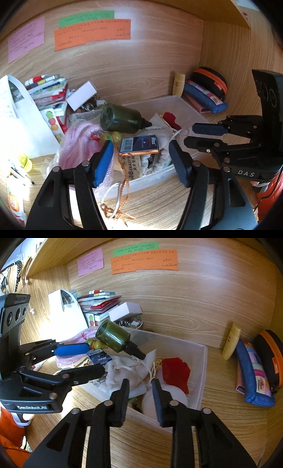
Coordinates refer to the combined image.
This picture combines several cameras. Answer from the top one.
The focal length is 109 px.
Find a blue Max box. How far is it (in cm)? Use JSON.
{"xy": [140, 145], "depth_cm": 12.6}
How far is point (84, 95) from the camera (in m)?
0.214
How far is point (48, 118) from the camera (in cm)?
16.1
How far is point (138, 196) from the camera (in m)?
0.144
